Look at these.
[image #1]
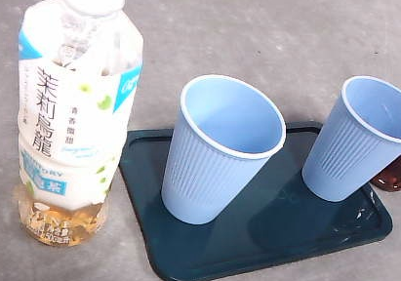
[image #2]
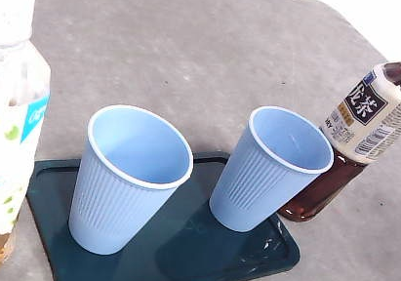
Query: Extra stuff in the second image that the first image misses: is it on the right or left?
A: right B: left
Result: A
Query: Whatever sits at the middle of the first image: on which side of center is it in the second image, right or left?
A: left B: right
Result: A
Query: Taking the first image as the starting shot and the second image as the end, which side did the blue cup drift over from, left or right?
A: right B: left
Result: A
